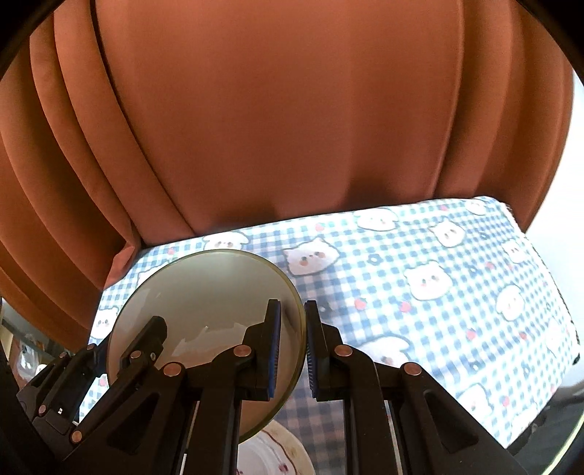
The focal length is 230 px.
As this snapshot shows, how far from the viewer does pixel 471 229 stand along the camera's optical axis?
435mm

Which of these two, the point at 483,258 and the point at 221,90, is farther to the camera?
the point at 483,258

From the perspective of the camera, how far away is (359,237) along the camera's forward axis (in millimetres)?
450

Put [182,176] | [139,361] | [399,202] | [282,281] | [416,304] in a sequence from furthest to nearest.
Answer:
1. [399,202]
2. [182,176]
3. [416,304]
4. [282,281]
5. [139,361]

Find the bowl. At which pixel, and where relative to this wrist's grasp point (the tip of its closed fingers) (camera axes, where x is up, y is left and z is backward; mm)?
(208, 292), offset (5, 63, -31)

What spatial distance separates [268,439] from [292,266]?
0.293 meters

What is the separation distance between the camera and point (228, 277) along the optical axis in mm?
157

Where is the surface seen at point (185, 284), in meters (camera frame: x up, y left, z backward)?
(-0.025, 0.078, -0.155)

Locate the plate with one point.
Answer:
(270, 457)

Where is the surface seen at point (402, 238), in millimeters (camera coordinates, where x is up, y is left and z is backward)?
(25, -237, -436)

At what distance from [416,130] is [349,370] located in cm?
45.4

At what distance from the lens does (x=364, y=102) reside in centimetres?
30.5

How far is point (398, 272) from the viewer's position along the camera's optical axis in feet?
1.252

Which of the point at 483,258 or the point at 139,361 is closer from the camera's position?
the point at 139,361

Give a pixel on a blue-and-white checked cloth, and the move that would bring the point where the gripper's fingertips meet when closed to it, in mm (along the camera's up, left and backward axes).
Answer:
[438, 278], offset (-16, -283, -233)

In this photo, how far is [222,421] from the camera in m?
0.047

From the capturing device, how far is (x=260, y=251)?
447 mm

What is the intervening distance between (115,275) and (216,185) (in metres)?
0.330

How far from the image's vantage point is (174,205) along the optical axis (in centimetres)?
41.6

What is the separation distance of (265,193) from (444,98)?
1.372ft
